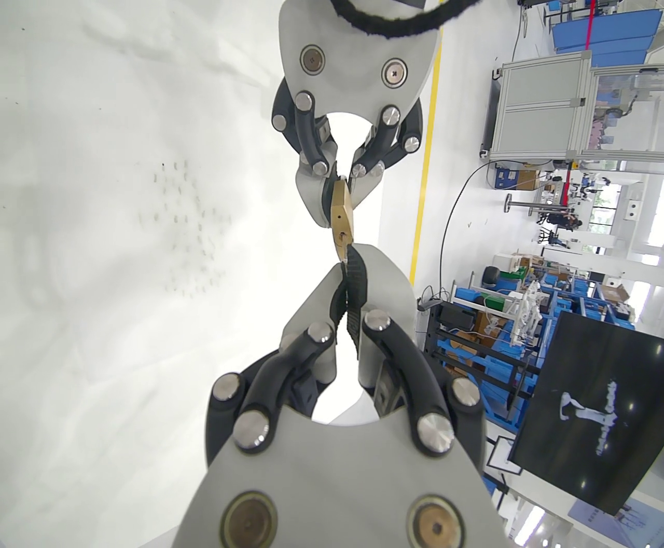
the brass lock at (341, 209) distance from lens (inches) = 6.2
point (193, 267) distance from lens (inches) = 10.8
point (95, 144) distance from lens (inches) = 7.7
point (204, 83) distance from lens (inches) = 9.5
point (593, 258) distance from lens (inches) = 208.2
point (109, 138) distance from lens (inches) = 7.9
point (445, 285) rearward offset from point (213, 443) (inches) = 106.7
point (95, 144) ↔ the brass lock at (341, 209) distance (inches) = 8.9
